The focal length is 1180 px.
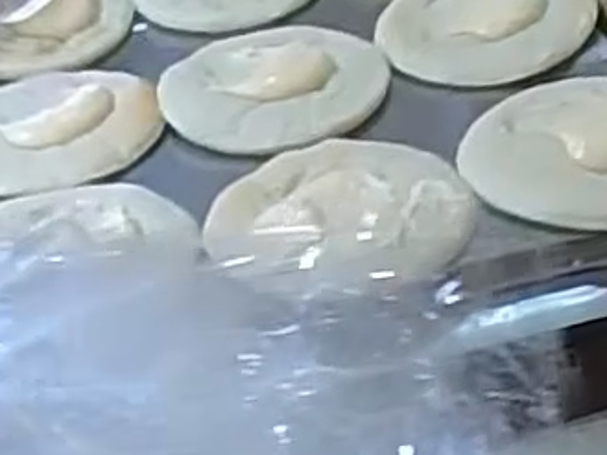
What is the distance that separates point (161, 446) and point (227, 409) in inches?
1.30

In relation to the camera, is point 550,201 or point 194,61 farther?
point 194,61

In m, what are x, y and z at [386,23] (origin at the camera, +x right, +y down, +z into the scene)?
(0.081, -0.199, 1.158)

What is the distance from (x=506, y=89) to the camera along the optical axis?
1049mm

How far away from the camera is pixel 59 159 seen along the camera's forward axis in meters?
1.034

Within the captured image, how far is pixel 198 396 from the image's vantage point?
48.9 centimetres

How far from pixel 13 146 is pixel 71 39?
0.186 metres

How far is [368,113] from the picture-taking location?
3.373ft

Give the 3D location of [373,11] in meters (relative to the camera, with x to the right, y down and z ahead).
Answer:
(0.072, -0.220, 1.213)

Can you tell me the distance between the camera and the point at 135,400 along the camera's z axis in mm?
482

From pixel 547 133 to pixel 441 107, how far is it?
12.3 centimetres

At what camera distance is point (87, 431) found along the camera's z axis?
0.472m

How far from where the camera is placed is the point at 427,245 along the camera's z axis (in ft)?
2.824

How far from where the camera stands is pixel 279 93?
1.058 m

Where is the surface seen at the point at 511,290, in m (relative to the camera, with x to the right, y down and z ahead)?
(0.153, 0.046, 0.858)

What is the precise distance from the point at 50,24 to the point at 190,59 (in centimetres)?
15.8

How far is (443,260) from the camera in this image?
858 mm

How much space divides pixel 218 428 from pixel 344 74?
632 mm

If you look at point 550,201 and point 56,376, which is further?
point 550,201

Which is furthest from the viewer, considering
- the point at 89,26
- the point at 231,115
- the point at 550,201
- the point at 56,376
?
the point at 89,26

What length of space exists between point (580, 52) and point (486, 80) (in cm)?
8.9

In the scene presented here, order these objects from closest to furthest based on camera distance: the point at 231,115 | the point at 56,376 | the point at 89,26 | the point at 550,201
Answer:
the point at 56,376 < the point at 550,201 < the point at 231,115 < the point at 89,26
